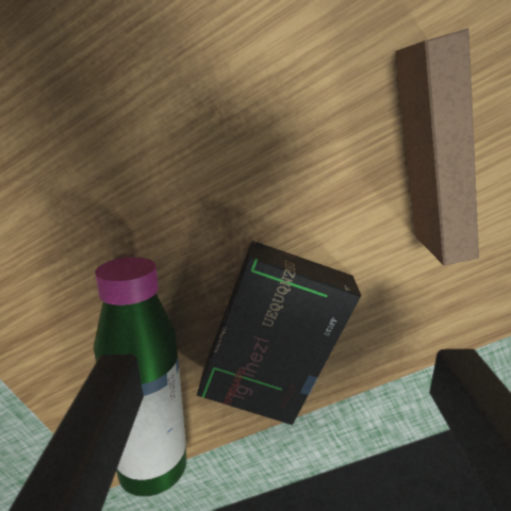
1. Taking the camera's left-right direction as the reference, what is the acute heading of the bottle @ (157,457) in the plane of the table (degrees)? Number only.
90
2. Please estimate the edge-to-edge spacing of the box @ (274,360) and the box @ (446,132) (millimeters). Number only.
39
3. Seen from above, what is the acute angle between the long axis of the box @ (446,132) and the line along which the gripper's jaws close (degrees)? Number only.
77
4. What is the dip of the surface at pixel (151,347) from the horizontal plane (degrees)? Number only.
47
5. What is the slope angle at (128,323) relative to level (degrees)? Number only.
22
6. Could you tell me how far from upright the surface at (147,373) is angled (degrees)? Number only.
58
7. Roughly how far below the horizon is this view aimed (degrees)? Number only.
67
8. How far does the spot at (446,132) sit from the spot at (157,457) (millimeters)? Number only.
222
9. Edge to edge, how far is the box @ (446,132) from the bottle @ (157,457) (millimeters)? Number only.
135
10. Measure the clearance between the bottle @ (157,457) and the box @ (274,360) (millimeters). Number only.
10
